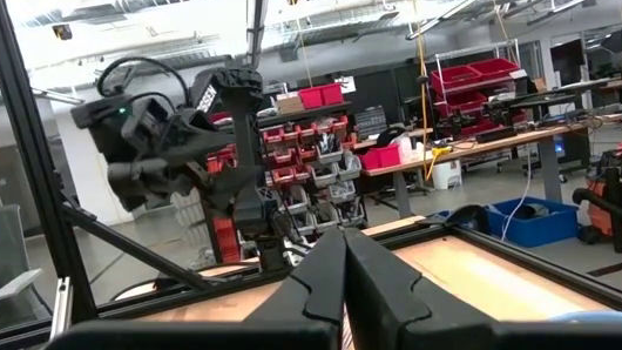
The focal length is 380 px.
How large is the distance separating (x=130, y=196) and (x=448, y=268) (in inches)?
19.21

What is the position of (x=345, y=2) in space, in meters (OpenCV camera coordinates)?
(0.383, -1.912, 4.241)

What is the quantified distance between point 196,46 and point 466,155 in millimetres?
3254

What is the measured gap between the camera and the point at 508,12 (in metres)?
4.800

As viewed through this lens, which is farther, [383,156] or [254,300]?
[383,156]

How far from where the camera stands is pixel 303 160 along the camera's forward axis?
2.203 meters

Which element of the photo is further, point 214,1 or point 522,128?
point 214,1

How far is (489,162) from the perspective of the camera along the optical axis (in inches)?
166.17

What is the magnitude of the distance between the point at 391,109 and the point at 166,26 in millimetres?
2517

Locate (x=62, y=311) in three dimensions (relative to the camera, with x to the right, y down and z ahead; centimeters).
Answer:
(-40.9, 22.5, 61.1)

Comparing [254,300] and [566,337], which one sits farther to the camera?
[254,300]

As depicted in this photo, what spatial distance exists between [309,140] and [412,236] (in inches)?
57.70

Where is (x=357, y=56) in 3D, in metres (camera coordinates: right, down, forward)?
(0.569, -1.454, 4.712)

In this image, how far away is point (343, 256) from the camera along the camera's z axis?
0.278 feet

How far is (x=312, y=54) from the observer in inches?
183.94

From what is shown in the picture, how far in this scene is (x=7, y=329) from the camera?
677 mm

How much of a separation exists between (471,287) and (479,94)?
383.2 centimetres

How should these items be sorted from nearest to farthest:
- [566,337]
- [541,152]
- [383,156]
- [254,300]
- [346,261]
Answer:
[566,337] < [346,261] < [254,300] < [383,156] < [541,152]

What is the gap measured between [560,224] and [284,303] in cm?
285.6

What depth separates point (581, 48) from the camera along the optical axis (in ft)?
13.611

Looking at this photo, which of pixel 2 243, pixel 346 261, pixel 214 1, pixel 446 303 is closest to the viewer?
pixel 446 303

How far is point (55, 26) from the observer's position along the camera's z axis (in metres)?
3.479

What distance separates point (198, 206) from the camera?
7.999 ft
